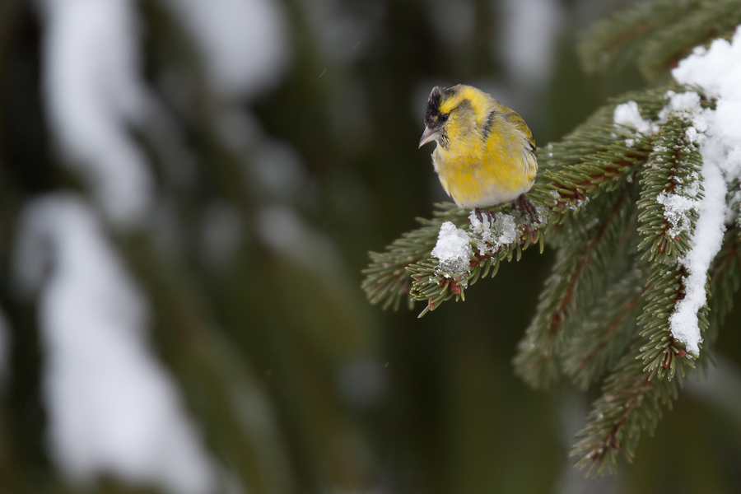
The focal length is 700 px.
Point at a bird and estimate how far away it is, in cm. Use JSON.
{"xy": [480, 150], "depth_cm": 36.1}
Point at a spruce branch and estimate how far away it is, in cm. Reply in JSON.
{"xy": [574, 288], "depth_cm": 33.2}
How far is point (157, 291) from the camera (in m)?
0.415
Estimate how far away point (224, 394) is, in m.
0.401
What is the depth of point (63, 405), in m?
0.409
